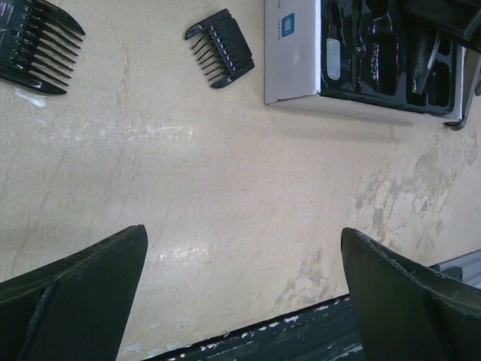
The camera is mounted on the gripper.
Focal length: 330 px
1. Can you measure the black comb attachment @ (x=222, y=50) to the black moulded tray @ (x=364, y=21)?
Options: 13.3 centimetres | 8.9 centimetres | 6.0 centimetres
13.3 centimetres
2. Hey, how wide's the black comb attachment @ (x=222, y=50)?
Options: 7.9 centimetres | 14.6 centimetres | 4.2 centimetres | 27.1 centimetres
4.2 centimetres
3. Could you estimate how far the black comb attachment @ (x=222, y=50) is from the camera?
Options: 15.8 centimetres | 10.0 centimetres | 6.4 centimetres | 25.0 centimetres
25.0 centimetres
